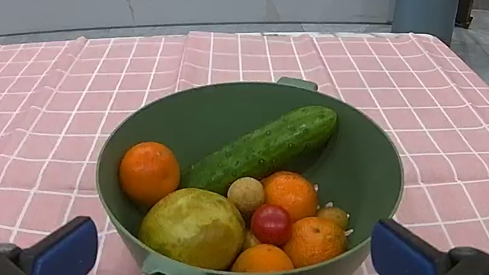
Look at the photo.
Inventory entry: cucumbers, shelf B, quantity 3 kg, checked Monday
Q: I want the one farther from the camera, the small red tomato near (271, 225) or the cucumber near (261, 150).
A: The cucumber.
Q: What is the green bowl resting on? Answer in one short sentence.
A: The green bowl is on a pink checked cloth.
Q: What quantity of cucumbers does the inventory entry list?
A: 3 kg
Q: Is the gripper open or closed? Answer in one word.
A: Open
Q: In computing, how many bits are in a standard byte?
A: Eight bits
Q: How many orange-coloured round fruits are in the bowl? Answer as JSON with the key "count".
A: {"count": 4}
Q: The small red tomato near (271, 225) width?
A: 0.027 m.
